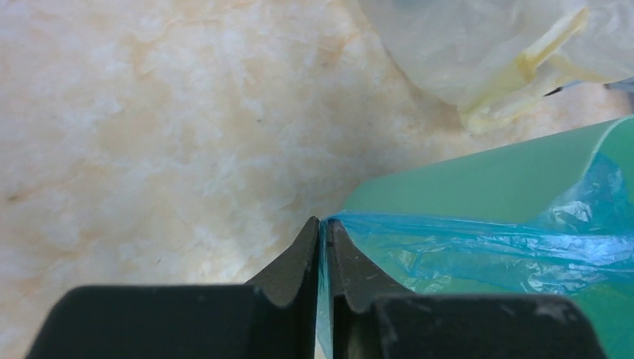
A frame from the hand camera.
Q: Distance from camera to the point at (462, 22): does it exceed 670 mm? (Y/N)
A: N
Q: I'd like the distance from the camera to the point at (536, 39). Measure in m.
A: about 0.269 m
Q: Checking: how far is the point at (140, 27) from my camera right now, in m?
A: about 0.324 m
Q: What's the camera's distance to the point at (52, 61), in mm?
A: about 298 mm
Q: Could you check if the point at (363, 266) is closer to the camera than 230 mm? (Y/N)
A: Y
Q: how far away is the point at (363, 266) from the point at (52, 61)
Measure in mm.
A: about 337 mm
